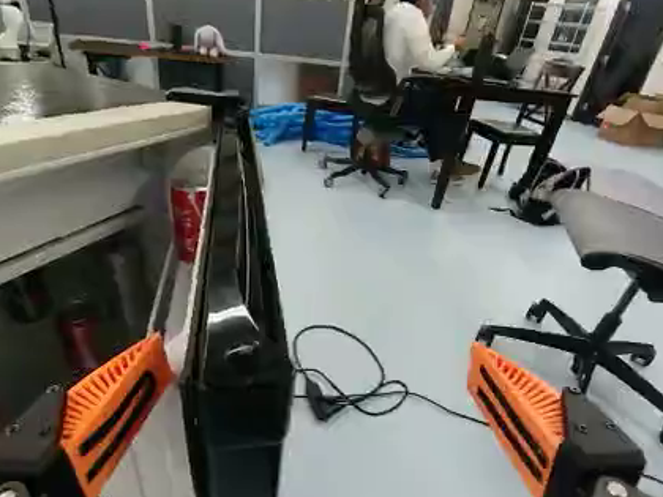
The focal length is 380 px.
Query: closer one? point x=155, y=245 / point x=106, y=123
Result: point x=106, y=123
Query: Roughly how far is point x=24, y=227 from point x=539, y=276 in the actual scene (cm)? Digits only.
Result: 205.3
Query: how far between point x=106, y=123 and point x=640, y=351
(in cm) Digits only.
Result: 170.6
